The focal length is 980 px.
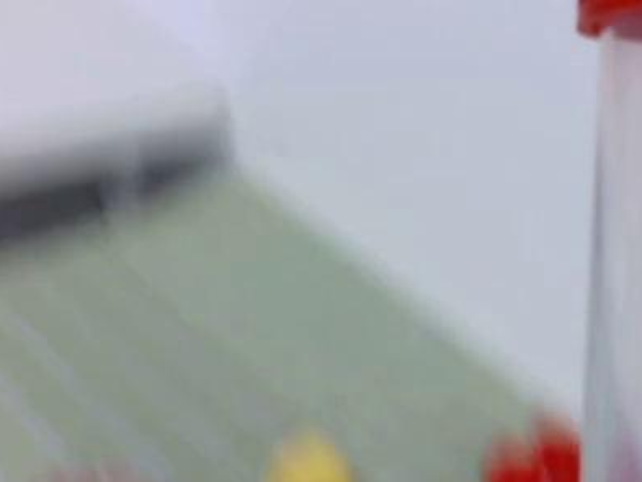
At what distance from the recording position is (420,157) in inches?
26.40

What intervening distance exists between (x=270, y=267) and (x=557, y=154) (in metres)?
0.243

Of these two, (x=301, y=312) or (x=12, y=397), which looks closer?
(x=12, y=397)

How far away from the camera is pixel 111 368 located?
607mm

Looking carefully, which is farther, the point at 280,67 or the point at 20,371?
the point at 280,67

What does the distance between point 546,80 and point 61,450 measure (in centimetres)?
34.8

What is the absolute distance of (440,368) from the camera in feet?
2.240

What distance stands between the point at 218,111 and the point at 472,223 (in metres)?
0.240

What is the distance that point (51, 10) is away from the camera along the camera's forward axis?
0.865 m

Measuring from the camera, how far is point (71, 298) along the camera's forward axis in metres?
0.659

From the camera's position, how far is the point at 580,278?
61.5 centimetres

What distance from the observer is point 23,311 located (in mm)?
636

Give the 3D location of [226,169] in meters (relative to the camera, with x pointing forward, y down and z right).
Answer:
(0.814, -0.059, -0.078)

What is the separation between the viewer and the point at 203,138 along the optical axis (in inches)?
30.99

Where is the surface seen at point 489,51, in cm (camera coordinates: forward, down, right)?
(60.6, -11.3, 10.0)

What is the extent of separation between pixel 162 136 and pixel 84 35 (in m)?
0.150

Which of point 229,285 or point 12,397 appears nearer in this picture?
point 12,397

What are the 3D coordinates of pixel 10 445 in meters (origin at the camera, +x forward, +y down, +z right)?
(0.538, 0.114, -0.173)

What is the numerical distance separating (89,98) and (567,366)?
39.7cm

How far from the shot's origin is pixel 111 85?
772 millimetres

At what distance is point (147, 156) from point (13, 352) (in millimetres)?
210
